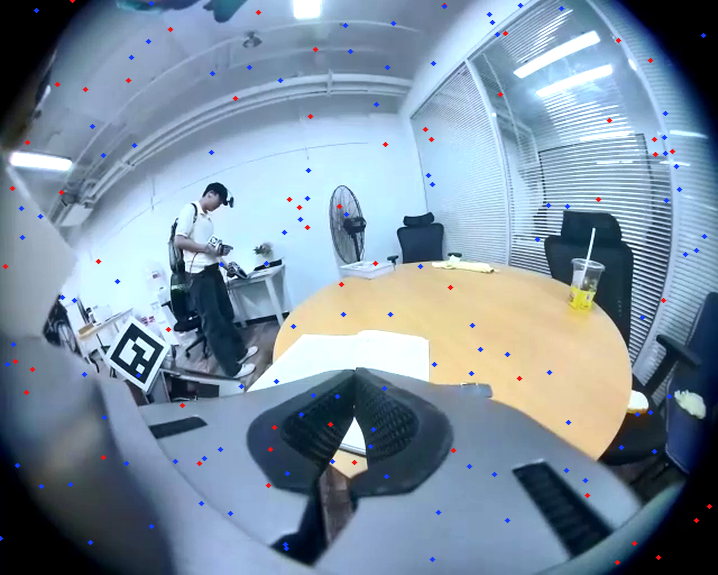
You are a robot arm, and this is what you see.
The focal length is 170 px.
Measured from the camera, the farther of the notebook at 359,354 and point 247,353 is point 247,353.
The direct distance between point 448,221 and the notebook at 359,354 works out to 1.8 metres.
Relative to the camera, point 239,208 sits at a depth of 1.7 metres.
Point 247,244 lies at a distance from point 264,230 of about 0.3 metres.
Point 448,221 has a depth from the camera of 1.6 metres.
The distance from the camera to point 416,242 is 1.7 metres.
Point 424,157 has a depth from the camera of 1.6 metres.
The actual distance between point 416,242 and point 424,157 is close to 1.0 metres.
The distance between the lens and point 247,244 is 1.9 metres.
